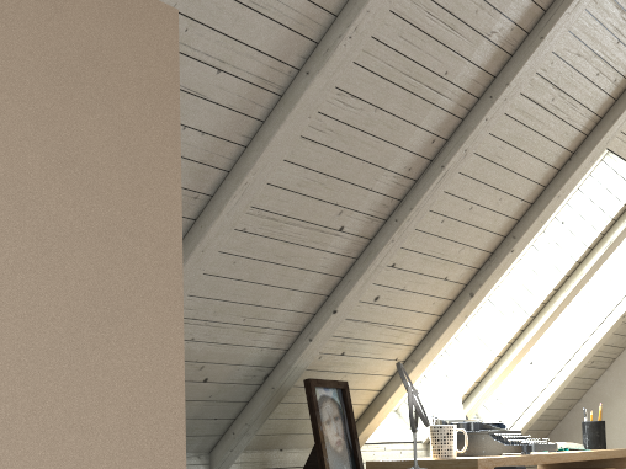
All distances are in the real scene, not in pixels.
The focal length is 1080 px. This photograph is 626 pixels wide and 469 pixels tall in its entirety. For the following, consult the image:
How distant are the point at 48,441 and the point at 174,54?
64 centimetres

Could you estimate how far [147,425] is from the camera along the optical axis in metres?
1.57

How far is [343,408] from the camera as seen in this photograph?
9.11ft

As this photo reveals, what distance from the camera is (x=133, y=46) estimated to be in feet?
5.47

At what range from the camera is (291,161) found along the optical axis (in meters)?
2.30

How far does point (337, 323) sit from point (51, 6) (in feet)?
4.60

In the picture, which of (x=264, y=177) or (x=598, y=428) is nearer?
(x=264, y=177)

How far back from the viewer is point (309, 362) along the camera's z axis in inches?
111

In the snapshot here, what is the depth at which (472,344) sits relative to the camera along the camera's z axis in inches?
149

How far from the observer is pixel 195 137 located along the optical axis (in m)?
2.07

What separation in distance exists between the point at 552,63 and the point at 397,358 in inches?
40.3

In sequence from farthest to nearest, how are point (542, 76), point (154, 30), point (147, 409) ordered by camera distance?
point (542, 76) → point (154, 30) → point (147, 409)

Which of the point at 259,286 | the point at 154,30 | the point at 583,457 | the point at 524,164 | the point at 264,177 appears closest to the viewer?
the point at 154,30

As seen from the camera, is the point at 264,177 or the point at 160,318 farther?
the point at 264,177

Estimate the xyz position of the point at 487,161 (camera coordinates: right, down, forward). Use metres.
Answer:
(0.45, -0.19, 2.80)

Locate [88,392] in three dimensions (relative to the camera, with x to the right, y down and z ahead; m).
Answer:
(-0.31, 0.22, 1.49)

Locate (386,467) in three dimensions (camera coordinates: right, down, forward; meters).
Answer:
(0.22, 0.69, 3.16)

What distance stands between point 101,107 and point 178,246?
0.77ft

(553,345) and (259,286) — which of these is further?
(553,345)

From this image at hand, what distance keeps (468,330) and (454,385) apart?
0.20 meters

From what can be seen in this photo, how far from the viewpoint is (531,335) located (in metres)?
3.69

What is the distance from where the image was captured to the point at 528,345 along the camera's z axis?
372 cm

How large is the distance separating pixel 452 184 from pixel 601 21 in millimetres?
538
